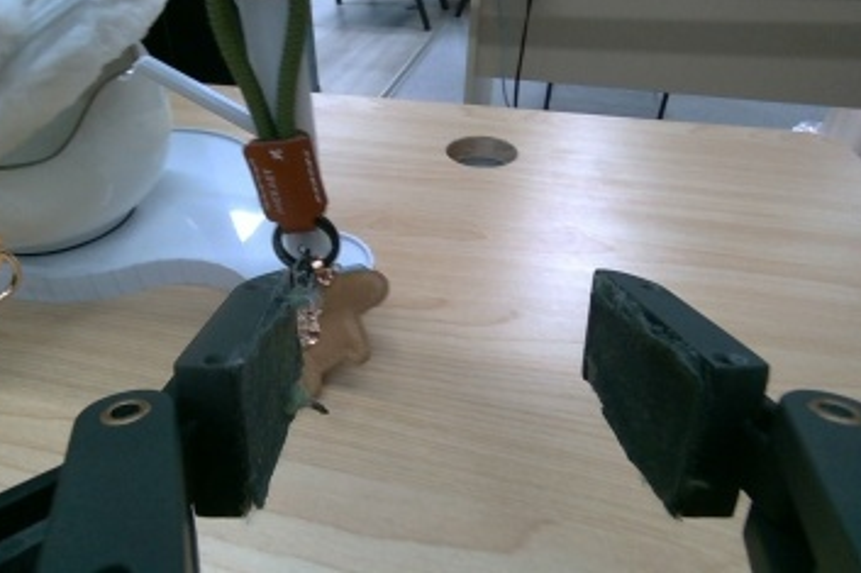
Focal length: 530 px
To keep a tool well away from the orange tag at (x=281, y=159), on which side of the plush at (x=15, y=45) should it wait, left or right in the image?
Left.
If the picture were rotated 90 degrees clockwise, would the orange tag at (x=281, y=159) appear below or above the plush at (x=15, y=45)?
Below.
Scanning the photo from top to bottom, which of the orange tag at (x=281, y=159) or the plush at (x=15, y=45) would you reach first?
The plush.
